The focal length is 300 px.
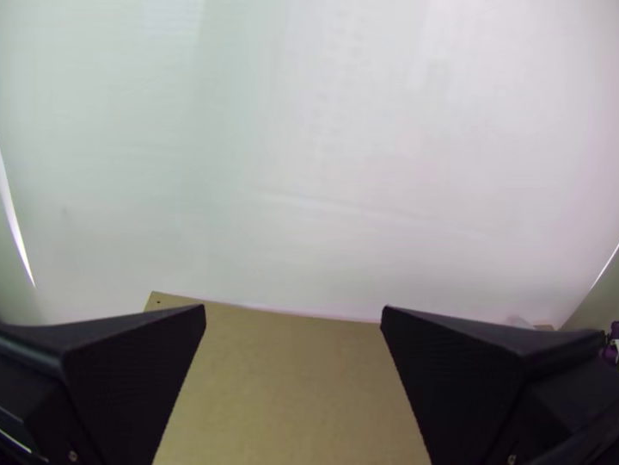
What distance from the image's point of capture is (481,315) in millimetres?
674

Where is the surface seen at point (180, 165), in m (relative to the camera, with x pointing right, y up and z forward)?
(-0.191, 0.101, 0.409)

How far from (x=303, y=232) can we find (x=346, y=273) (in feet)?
0.414

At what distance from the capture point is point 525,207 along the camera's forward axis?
0.506 m

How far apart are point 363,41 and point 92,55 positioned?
386 mm

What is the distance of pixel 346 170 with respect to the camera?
0.440 m

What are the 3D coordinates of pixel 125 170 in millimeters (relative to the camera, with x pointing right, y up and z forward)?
(-288, 99, 399)

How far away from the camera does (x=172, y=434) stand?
33.3 cm

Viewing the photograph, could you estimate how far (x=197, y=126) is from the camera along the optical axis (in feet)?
1.241

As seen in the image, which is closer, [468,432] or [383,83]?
[468,432]

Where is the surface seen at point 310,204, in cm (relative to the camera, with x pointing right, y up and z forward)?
(0.2, 4.4, 46.9)

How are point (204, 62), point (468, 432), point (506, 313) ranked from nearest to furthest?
point (468, 432) → point (204, 62) → point (506, 313)

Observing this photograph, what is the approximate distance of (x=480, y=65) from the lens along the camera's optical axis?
350 millimetres

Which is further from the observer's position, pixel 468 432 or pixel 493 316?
pixel 493 316

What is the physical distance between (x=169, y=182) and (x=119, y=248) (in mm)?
189

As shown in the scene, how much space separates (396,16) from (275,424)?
62.4 centimetres

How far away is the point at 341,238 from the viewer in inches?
20.13

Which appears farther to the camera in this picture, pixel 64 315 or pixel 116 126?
pixel 64 315

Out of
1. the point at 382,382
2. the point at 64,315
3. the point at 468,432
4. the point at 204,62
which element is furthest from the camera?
the point at 64,315

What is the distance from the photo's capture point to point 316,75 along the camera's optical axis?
356 millimetres

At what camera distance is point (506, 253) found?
22.45 inches

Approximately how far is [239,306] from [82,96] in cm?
48.9

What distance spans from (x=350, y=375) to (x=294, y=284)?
20.5 cm
